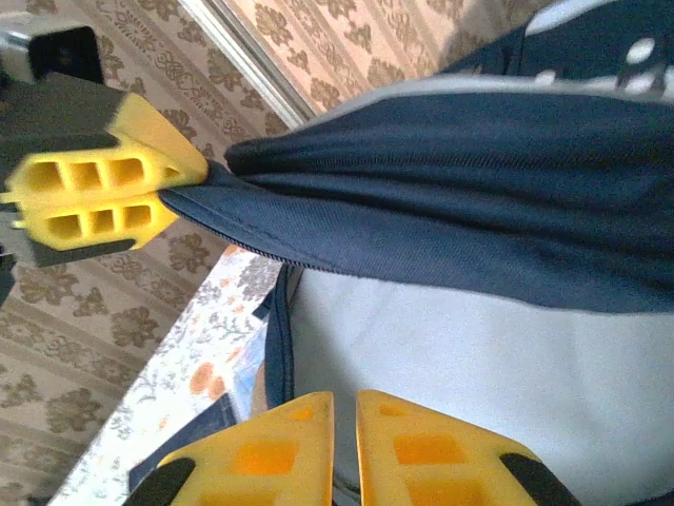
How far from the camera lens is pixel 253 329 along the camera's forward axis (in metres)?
0.48

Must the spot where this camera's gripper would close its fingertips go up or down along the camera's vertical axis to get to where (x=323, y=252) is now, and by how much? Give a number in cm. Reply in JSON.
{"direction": "up", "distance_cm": 3.6}

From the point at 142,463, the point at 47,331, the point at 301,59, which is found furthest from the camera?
the point at 301,59

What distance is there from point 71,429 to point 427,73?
0.72 m

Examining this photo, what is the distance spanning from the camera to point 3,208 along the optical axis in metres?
0.13

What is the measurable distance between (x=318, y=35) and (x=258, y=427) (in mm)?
626

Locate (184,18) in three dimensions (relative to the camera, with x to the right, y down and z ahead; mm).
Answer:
(-240, -362, 629)

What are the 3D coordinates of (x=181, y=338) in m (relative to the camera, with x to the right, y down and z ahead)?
(-0.218, 0.119, 0.564)

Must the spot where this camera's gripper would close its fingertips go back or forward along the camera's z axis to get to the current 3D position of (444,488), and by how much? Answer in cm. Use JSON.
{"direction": "back", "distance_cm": 3.5}

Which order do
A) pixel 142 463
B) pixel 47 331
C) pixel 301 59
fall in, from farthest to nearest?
pixel 301 59 > pixel 47 331 > pixel 142 463

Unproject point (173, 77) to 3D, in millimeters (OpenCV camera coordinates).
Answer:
(-257, -270, 629)

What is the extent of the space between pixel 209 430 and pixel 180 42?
0.56 meters

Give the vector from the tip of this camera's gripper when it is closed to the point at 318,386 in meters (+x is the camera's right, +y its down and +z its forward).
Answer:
(-0.016, 0.058, 0.195)

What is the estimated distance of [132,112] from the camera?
0.14 metres

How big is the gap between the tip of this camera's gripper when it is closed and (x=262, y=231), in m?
0.07

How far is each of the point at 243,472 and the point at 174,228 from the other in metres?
0.65

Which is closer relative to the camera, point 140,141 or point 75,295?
point 140,141

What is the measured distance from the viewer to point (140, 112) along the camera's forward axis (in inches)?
5.86

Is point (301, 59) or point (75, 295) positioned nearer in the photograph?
point (75, 295)

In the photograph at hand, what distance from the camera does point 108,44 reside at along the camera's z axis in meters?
0.57

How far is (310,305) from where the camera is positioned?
32.3 centimetres

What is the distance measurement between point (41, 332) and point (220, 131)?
40.0cm

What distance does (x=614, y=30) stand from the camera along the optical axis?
11.56 inches

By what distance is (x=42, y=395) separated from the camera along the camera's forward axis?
1.868 ft

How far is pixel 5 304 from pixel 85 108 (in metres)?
0.54

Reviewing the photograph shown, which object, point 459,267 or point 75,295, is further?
point 75,295

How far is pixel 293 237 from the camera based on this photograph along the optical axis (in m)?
0.14
